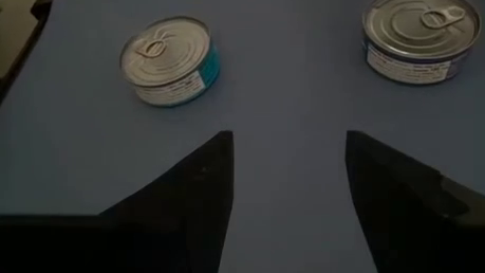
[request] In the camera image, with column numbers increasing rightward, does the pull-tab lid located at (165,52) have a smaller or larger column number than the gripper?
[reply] smaller
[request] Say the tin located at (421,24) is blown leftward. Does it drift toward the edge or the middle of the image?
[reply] the middle
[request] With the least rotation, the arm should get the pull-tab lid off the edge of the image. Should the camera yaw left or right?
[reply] right
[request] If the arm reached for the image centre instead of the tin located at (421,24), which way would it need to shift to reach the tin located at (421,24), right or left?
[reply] right
